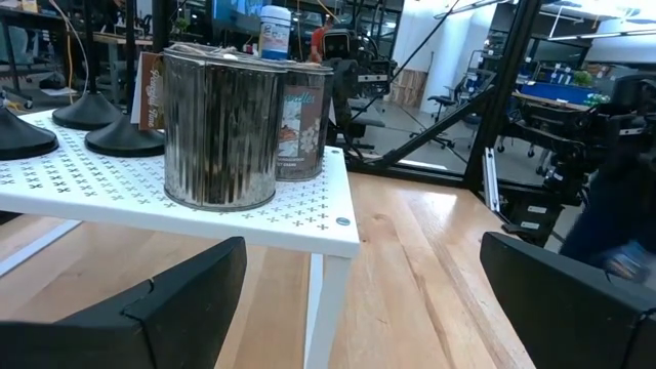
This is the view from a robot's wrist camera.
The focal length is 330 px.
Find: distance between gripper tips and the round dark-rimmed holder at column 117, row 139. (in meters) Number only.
0.25
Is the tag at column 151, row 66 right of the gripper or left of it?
left
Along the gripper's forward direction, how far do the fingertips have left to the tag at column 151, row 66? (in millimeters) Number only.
128
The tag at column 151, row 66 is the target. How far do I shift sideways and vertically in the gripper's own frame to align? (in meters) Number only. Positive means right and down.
-0.13, -0.06
